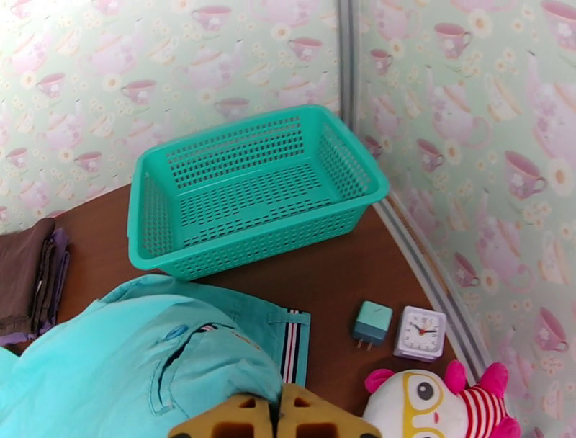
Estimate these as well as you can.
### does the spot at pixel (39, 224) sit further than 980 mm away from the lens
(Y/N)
N.

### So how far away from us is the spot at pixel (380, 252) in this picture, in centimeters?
The camera is 43.5 cm from the spot at pixel (380, 252).

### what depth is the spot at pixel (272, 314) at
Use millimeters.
The depth is 386 mm.

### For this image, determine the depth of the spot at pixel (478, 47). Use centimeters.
Its depth is about 23.5 cm.

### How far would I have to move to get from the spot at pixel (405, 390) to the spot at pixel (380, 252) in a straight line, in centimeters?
roughly 22.6 cm

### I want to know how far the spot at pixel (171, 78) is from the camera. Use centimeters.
Maybe 47.0 cm.

